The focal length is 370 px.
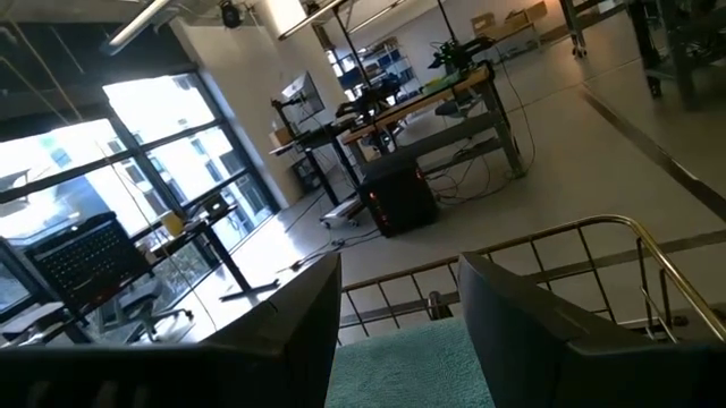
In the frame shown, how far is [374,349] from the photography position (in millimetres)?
258

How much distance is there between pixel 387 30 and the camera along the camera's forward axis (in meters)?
4.624

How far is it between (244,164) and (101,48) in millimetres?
2128

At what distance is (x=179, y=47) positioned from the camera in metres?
4.983

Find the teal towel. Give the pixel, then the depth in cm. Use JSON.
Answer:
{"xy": [414, 368], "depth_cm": 23.2}

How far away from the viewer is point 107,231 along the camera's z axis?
2.586 metres

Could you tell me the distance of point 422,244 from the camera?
268.3cm

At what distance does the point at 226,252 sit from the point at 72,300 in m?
1.298

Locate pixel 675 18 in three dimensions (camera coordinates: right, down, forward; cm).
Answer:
(208.5, -126.3, 247.0)

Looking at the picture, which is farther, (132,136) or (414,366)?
(132,136)

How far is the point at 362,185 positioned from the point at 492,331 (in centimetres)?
300.3

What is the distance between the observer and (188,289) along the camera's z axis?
386.4cm

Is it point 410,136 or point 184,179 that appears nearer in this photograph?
point 410,136

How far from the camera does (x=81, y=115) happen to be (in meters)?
3.832

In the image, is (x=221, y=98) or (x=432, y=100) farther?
(x=221, y=98)

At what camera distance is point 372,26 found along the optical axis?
4.650m

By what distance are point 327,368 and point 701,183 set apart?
2.419 metres

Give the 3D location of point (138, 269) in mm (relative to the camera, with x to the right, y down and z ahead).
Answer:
(-1679, 469, 2699)
